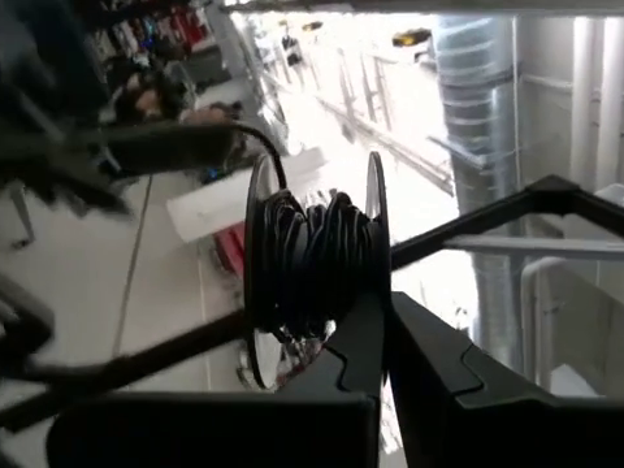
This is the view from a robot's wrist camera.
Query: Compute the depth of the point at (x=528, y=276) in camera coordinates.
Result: ~2.53 m
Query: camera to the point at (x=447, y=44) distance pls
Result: ~2.40 m
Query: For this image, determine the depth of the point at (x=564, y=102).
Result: ~2.26 m
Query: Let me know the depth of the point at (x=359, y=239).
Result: ~0.12 m
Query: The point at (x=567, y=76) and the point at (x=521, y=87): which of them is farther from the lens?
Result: the point at (x=521, y=87)
